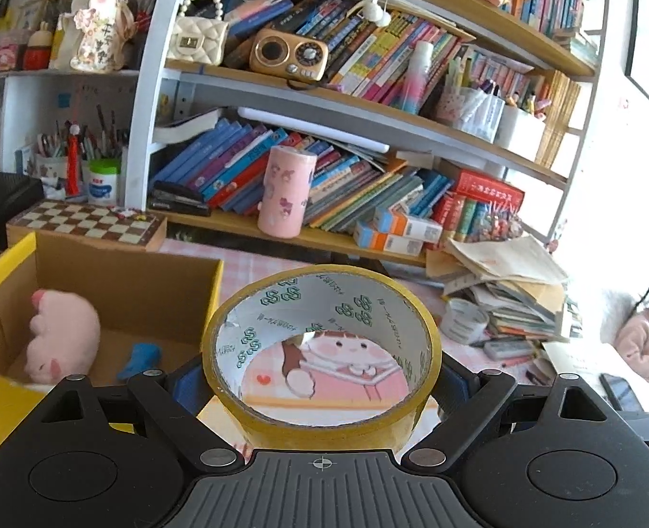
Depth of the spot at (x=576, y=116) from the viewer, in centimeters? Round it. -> 68 cm
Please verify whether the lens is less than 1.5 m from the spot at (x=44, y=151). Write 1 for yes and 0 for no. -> 1
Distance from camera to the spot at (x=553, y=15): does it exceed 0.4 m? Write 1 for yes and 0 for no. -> 1
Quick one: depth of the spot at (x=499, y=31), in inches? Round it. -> 23 in
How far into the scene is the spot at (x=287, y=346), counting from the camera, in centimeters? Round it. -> 45 cm
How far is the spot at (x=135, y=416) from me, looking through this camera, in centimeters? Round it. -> 8 cm
